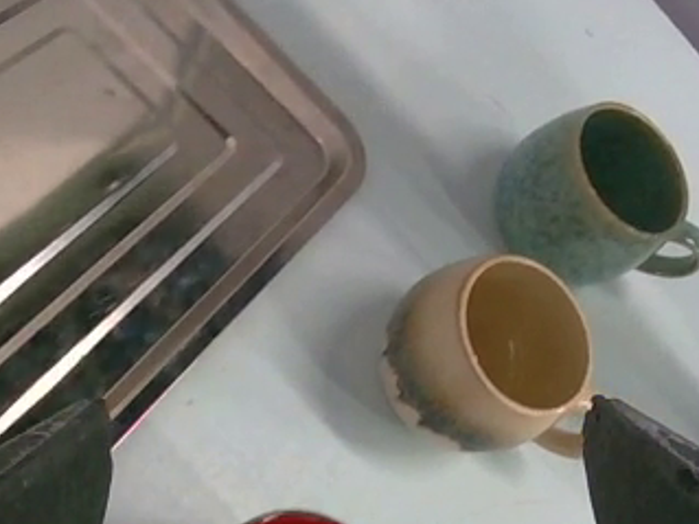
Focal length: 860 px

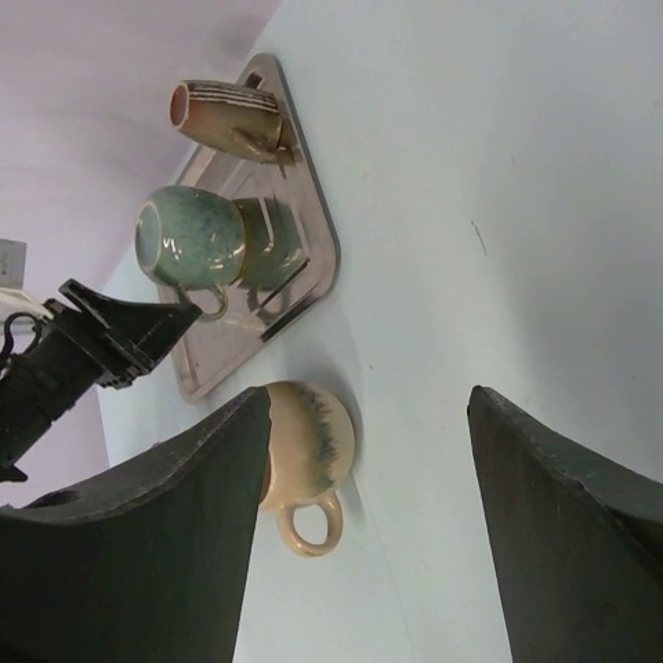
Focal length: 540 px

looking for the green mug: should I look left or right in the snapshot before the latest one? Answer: Right
